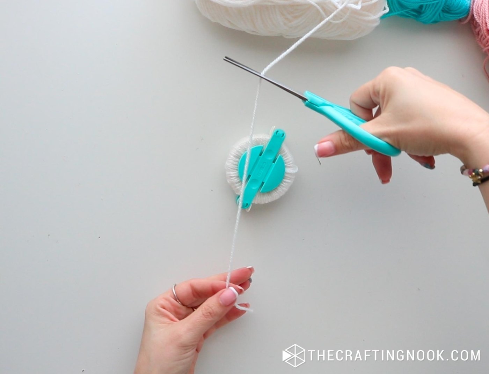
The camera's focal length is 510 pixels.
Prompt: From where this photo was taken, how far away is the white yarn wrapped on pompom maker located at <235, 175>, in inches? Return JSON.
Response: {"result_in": 18.2}

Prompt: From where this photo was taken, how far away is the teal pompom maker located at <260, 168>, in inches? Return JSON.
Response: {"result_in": 18.1}

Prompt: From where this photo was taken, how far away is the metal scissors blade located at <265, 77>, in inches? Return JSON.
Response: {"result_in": 16.3}

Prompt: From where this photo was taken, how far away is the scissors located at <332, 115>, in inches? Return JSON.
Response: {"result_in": 15.4}

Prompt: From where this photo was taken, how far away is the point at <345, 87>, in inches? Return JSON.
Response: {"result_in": 18.8}

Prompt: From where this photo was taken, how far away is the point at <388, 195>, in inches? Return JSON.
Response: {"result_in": 19.1}

